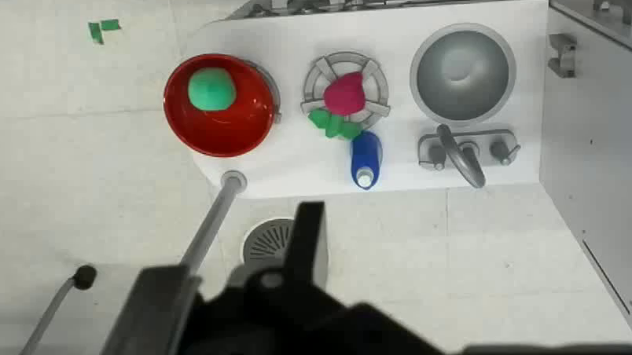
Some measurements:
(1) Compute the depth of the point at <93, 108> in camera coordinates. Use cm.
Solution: The camera sees the point at <93, 108> at a depth of 145.1 centimeters.
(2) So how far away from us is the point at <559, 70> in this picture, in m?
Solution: The point at <559, 70> appears at a camera distance of 0.730 meters.
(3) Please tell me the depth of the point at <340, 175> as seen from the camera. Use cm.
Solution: The point at <340, 175> has a depth from the camera of 94.6 centimeters.
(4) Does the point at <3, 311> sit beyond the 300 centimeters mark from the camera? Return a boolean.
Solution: false
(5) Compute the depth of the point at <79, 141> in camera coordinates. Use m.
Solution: The point at <79, 141> lies at roughly 1.491 meters from the camera.
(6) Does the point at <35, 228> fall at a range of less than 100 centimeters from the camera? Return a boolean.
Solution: false
